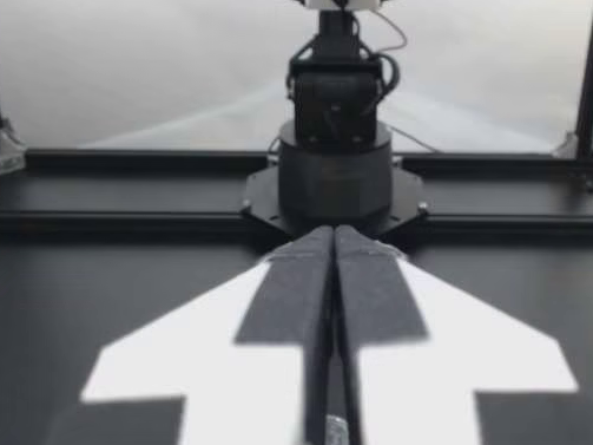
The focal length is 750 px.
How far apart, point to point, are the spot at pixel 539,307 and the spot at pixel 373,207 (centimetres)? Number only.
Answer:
20.0
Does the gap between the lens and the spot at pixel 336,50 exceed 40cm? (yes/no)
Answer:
Yes
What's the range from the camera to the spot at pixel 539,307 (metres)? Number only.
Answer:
0.666
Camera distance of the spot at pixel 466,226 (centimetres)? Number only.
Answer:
78.7
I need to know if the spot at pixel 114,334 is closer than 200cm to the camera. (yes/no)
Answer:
Yes
